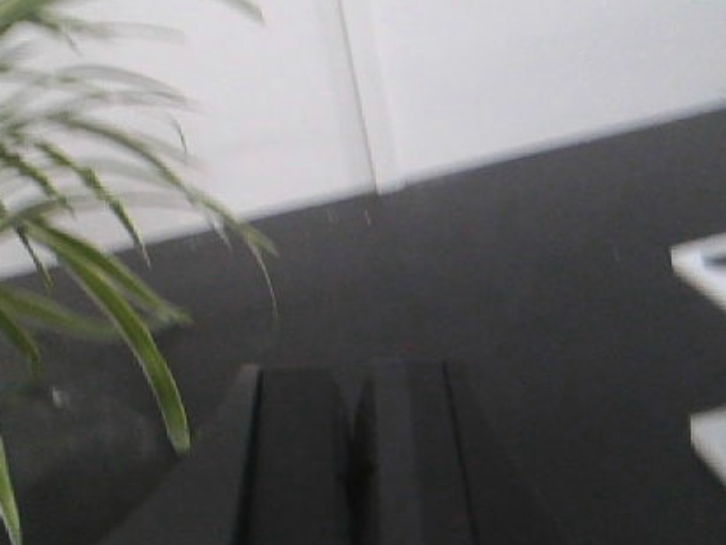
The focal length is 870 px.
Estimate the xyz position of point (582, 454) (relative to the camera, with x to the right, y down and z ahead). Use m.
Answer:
(0.105, 0.087, 0.427)

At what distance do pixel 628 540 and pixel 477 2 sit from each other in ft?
1.877

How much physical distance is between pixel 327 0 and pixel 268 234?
22.3cm

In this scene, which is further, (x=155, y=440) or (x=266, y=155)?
(x=266, y=155)

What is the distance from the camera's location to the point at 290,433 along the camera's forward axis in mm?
106

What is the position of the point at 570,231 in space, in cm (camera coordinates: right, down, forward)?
(16.0, -3.2, 67.1)

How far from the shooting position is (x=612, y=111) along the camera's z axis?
0.878 metres

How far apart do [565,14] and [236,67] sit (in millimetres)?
321

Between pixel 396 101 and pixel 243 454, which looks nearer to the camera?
pixel 243 454

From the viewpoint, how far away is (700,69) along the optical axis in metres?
0.878

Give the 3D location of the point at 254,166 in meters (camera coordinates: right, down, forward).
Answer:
(-0.105, -0.103, 0.831)

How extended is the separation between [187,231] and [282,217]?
0.094m

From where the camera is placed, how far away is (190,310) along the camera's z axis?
663mm

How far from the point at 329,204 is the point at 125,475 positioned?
401mm

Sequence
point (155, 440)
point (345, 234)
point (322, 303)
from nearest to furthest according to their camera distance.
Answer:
1. point (155, 440)
2. point (322, 303)
3. point (345, 234)

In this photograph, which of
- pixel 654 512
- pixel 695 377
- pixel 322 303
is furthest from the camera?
pixel 322 303

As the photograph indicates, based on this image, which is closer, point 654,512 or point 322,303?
point 654,512

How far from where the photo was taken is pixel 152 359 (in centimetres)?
53.0

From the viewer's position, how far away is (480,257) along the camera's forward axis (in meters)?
0.655

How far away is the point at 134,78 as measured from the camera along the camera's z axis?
78.1 cm

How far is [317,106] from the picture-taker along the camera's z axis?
2.690ft

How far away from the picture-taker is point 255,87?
0.803 metres

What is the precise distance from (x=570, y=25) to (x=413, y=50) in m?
0.157
